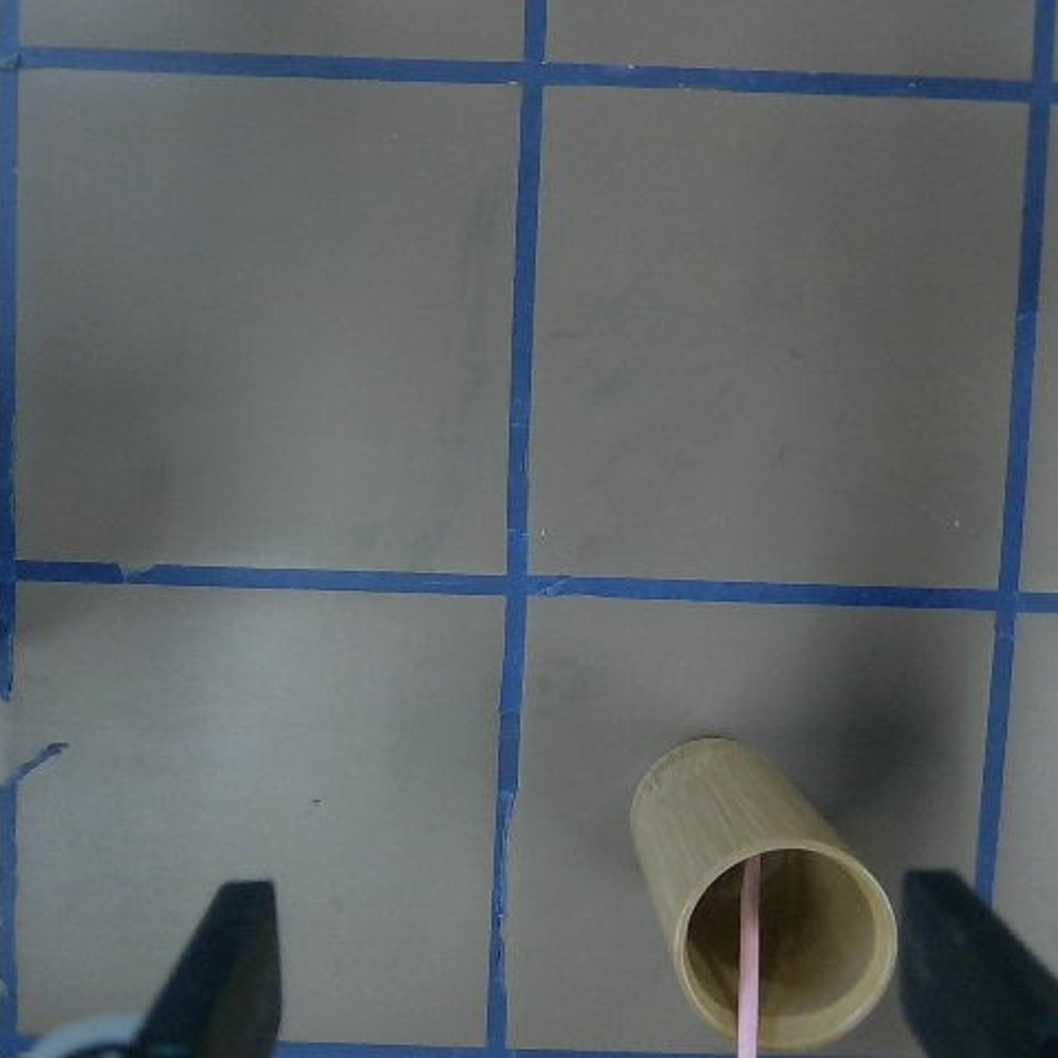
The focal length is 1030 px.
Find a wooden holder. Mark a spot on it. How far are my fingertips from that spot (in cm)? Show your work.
Where the fingertips would meet: at (582, 898), depth ~ 16.0 cm
Wooden holder: at (715, 805), depth ~ 41.9 cm
Ahead = object depth - fingertip depth = 41.9 - 16.0 = 25.9 cm
Right of the fingertips ~ 7.3 cm
Down from the fingertips ~ 5.5 cm
Straight-line distance = sqrt(ahead**2 + right**2 + down**2) = sqrt(25.9**2 + 7.3**2 + 5.5**2) = 27.5 cm
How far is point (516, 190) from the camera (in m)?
0.477
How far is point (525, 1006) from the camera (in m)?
0.511
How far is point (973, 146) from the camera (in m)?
0.477
